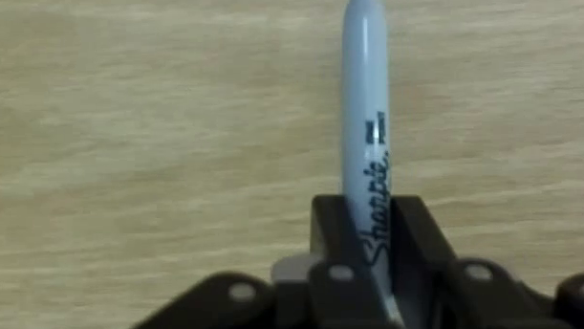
more distant of the marker at 363,88 / pixel 199,123: pixel 199,123
sensor-to-pixel 368,38 distance: 17.0 cm
pixel 63,159 depth value: 20.6 cm
pixel 397,185 depth value: 20.1 cm
3D distance between the marker at 363,88 and pixel 57,280: 11.1 cm
camera depth of pixel 308,105: 20.0 cm
pixel 150,300 observed depth: 20.8 cm
distance pixel 63,159 to pixel 199,123: 4.3 cm
